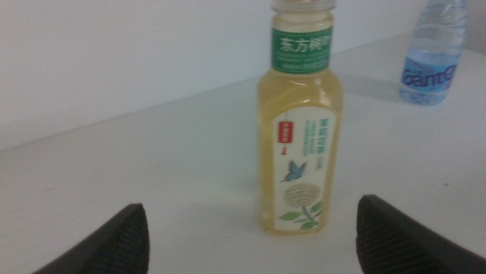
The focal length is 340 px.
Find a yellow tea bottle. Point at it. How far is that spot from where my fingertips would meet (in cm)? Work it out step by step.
Where the fingertips would meet: at (254, 226), depth ≈ 11.9 cm
Yellow tea bottle: at (299, 87), depth ≈ 23.2 cm
Forward = object depth − fingertip depth = 23.2 − 11.9 = 11.3 cm
Right of the fingertips ≈ 3.4 cm
Down from the fingertips ≈ -6.5 cm
Distance = √(forward² + right² + down²) = √(11.3² + 3.4² + (-6.5)²) = 13.5 cm
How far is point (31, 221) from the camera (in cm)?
35.4
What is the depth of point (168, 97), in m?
0.520
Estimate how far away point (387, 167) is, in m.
0.396
